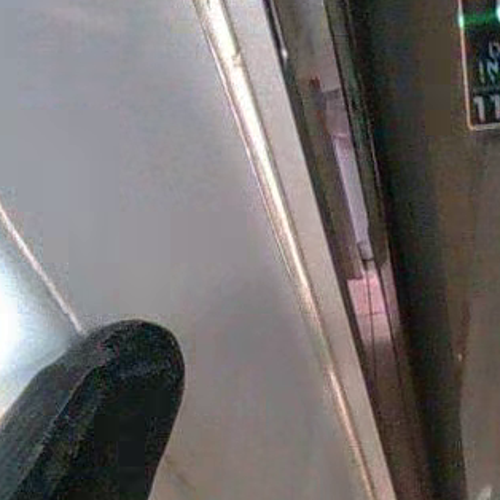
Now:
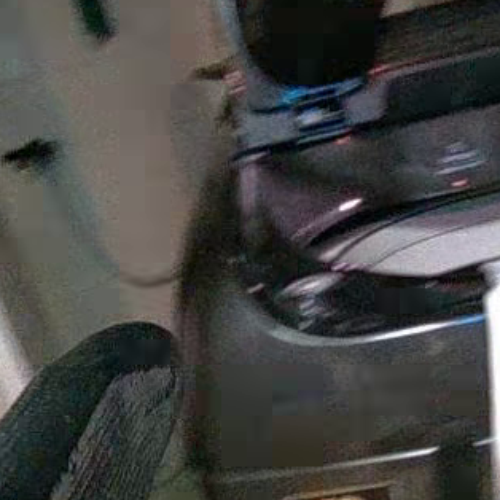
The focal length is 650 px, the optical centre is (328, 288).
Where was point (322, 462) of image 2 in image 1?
out of view
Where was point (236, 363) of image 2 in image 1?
out of view
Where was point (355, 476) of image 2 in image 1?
out of view
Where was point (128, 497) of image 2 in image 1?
on the gripper
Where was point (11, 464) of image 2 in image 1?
on the gripper
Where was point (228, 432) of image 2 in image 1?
out of view
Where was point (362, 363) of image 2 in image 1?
out of view
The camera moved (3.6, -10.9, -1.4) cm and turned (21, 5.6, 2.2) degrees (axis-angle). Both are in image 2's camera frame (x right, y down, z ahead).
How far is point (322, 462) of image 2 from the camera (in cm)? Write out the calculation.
Same point in image 1: out of view, so can't triangulate
Depth ≈ 26.1 cm
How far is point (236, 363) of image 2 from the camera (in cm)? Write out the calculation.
Same point in image 1: out of view, so can't triangulate
Depth ≈ 26.3 cm
